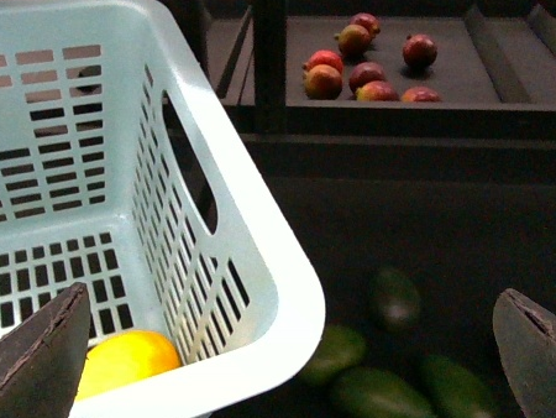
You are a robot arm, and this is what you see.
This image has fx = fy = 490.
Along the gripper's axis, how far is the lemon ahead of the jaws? 127 mm
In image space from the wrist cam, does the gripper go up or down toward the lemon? down
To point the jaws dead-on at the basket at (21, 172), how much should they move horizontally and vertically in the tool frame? left: 199 mm and down: 118 mm
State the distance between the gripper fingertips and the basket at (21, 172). 366 mm
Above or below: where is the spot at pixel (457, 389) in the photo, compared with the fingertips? below
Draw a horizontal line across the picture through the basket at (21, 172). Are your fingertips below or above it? below
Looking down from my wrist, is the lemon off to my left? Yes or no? yes
